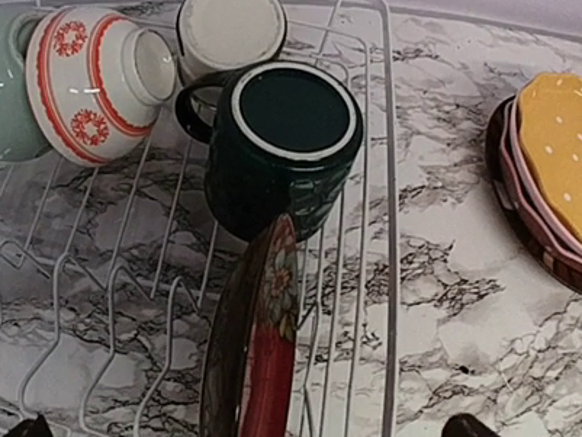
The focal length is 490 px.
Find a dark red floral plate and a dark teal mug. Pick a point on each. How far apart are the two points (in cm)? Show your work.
Dark red floral plate: pixel (228, 424), depth ≈ 15.0 cm
Dark teal mug: pixel (283, 138), depth ≈ 25.2 cm
Difference across the image ≈ 10.8 cm
Depth difference = 25.2 − 15.0 = 10.2 cm
Straight-line distance = √(difference across the image² + depth difference²) = √(10.8² + 10.2²) = 14.9 cm
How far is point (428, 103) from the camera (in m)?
0.439
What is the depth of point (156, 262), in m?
0.328
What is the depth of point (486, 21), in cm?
54.1
